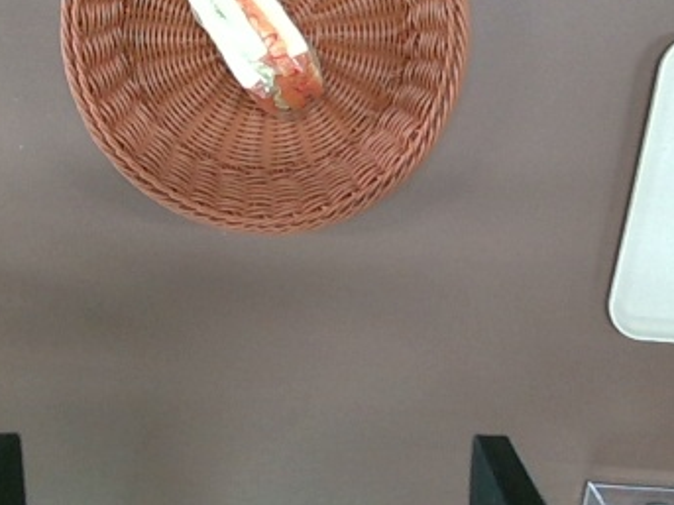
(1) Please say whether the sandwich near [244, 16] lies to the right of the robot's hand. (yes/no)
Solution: No.
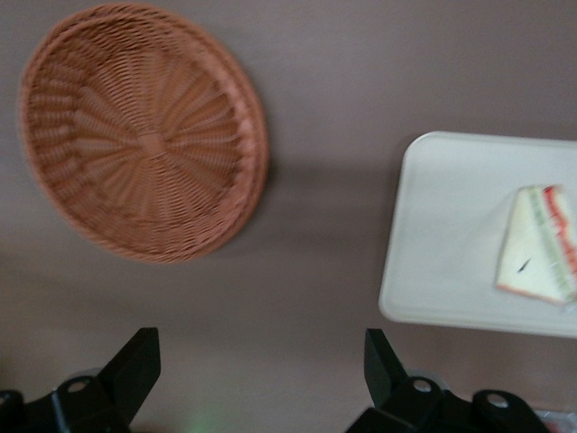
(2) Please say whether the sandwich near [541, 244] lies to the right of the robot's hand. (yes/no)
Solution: Yes.
